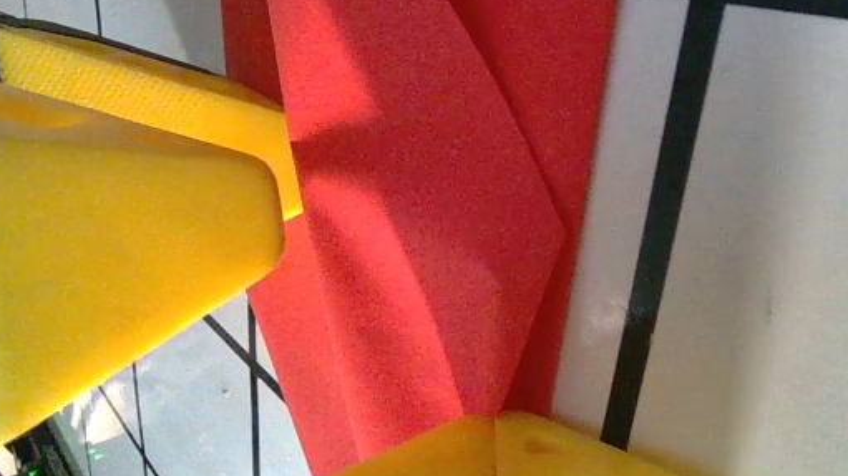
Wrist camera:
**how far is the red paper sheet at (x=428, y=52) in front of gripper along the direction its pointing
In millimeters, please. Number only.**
22

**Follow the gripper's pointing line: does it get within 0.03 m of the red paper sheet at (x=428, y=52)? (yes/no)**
No.

